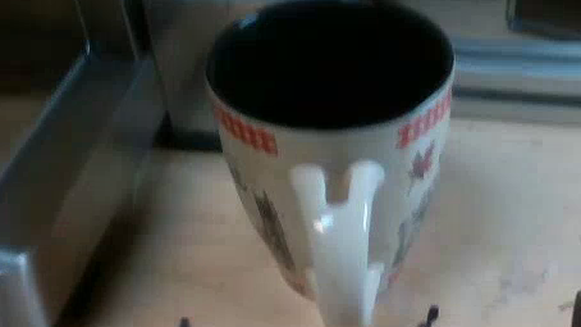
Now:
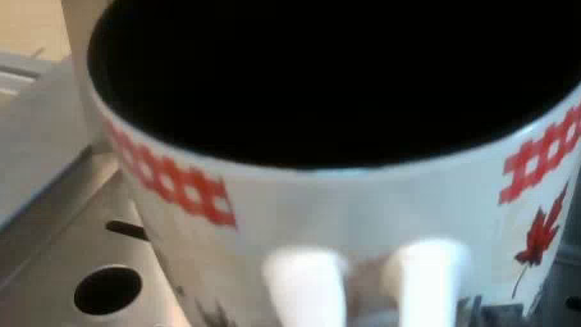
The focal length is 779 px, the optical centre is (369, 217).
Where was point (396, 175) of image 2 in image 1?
moved
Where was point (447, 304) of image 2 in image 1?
moved
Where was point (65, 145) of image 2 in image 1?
out of view
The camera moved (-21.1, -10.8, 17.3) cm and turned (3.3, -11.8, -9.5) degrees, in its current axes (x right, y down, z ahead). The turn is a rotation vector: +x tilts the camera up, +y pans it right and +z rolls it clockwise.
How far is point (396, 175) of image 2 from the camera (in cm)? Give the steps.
In image 1: it moved, so can't triangulate
Depth ~ 11.0 cm
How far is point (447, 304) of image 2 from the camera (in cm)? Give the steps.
In image 1: it moved, so can't triangulate
Depth ~ 11.4 cm
